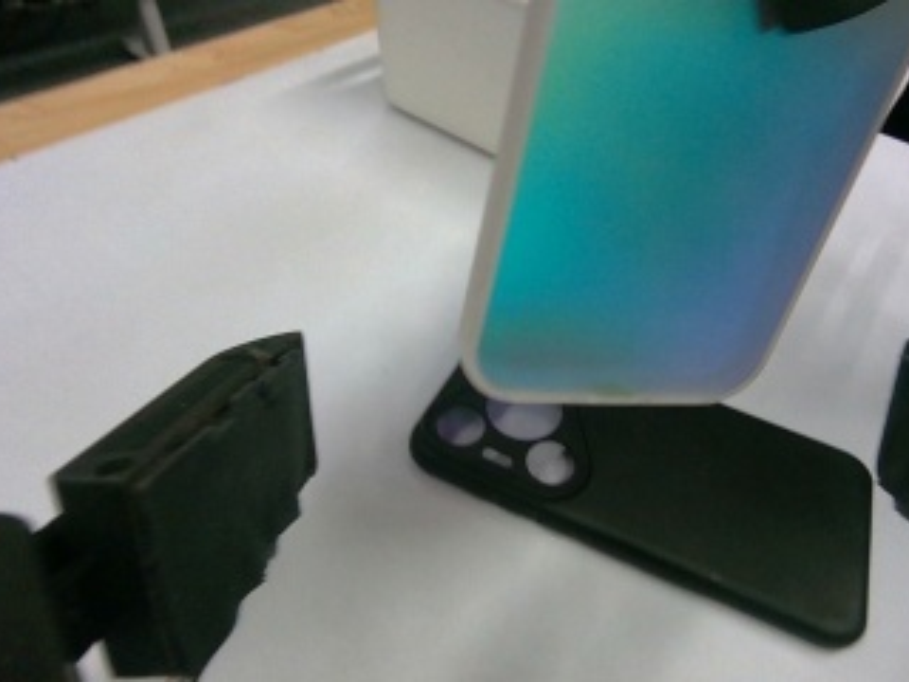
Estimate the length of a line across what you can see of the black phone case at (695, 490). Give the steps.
Physical size ≈ 16.1 cm
Edges: (446, 384), (867, 563)
Size in pixels = √((867 − 446)² + (563 − 384)²) = 457 px
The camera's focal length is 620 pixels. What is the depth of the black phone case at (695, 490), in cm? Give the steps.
Depth = focal length × physical size / size in pixels = 620 × 16.1 / 457 = 21.8 cm
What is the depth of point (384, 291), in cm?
27.9
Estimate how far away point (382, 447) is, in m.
0.225
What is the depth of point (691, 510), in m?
0.213
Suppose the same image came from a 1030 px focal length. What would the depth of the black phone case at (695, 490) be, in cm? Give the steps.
Depth = focal length × physical size / size in pixels = 1030 × 16.1 / 457 = 36.3 cm
